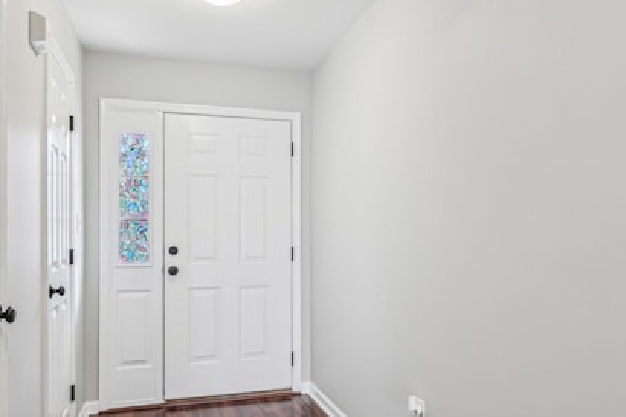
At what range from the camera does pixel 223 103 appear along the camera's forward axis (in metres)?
4.23

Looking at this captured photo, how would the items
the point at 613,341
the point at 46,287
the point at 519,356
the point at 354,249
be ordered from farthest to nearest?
the point at 354,249 > the point at 46,287 > the point at 519,356 > the point at 613,341

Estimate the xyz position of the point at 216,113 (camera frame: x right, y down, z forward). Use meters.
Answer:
(-0.71, -0.70, 4.19)

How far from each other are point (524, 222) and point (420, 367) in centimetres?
99

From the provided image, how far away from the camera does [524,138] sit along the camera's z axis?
1.70m

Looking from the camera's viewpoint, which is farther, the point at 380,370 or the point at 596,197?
the point at 380,370

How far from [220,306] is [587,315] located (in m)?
3.13

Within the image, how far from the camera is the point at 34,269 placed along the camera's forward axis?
2.41m

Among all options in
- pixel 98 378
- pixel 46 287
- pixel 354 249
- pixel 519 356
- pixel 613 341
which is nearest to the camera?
pixel 613 341

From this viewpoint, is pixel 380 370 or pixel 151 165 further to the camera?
pixel 151 165

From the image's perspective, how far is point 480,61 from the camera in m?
1.97

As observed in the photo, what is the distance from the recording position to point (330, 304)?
377 centimetres

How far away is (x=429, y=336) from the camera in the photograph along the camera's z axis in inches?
90.8

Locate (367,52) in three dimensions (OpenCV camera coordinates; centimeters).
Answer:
(32, -89, 315)

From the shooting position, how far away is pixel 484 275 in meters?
1.90

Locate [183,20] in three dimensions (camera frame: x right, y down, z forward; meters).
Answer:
(-0.76, -1.12, 3.42)

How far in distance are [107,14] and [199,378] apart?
98.7 inches

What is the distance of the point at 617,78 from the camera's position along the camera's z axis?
4.36ft

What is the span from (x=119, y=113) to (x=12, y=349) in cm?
232

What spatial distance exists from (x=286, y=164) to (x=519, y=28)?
2.71 m

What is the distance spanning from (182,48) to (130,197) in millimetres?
1115

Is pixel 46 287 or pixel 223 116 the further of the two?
pixel 223 116

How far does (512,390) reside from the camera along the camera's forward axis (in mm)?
1721
